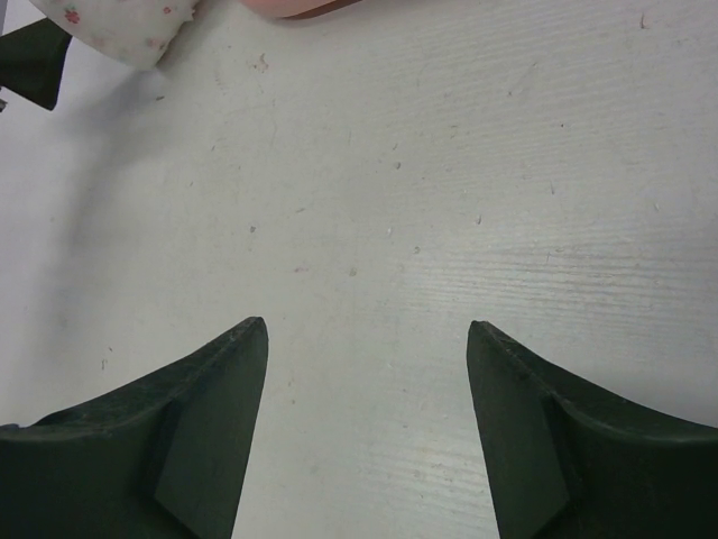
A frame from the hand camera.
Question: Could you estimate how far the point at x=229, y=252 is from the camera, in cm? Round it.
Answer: 36 cm.

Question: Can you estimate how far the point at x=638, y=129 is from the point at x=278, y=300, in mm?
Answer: 224 mm.

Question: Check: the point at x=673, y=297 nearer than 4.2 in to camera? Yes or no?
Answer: No.

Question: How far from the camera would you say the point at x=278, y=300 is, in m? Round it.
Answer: 0.32 m.

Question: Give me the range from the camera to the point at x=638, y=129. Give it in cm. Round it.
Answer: 21 cm.

